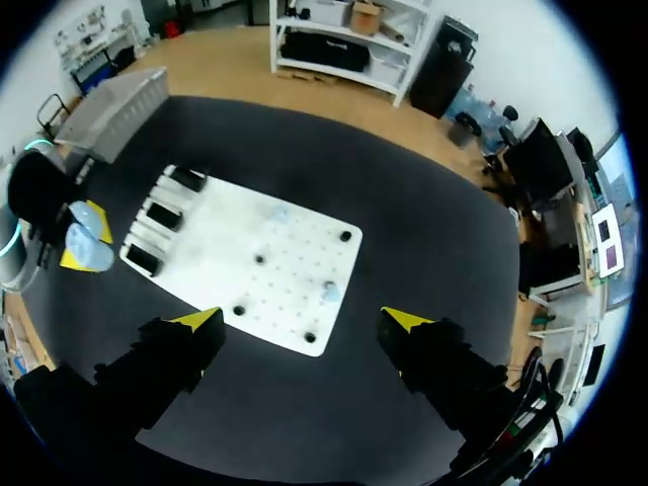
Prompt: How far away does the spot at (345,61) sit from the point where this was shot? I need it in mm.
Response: 1318 mm, roughly.

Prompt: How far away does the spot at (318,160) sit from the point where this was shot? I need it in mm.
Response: The camera is 292 mm from the spot at (318,160).

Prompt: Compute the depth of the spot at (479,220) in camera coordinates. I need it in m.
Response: Depth: 0.293 m.

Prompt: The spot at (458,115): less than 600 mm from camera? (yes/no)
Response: no

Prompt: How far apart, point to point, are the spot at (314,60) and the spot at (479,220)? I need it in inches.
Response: My estimate is 72.8 in.

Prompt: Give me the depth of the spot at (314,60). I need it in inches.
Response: The spot at (314,60) sits about 54.0 in away.

